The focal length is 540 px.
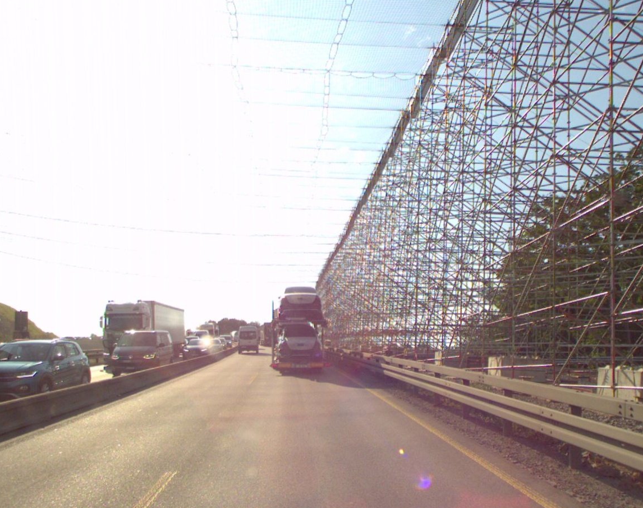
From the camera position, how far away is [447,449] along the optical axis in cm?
704

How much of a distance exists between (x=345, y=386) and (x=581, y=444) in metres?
11.5

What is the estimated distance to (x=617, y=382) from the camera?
12.8 metres

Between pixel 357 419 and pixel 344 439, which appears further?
pixel 357 419

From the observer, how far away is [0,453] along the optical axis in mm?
6958

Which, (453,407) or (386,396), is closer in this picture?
(453,407)

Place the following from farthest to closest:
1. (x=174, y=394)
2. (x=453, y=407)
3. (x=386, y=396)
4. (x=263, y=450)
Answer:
1. (x=174, y=394)
2. (x=386, y=396)
3. (x=453, y=407)
4. (x=263, y=450)

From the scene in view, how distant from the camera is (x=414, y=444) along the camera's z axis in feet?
24.0

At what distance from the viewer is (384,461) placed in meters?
6.38

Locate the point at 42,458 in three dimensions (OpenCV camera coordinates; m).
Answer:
(-3.59, 2.58, 6.55)

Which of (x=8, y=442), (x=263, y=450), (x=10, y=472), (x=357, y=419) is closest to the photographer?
(x=10, y=472)

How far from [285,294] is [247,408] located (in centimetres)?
1169

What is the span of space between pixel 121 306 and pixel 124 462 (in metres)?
26.8

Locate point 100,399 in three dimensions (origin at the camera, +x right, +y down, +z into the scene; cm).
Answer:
(-539, 347, 1267)

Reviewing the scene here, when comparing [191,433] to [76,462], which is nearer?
[76,462]

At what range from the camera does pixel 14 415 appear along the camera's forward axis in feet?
28.7

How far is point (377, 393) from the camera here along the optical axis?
1444cm

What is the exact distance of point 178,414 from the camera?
1053cm

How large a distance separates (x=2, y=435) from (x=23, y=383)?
322 cm

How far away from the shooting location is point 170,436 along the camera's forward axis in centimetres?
800

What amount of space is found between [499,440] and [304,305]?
15.0m

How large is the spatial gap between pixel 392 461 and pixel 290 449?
1493 millimetres

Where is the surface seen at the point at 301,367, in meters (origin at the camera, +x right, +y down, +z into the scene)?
(-0.85, 4.68, 22.29)
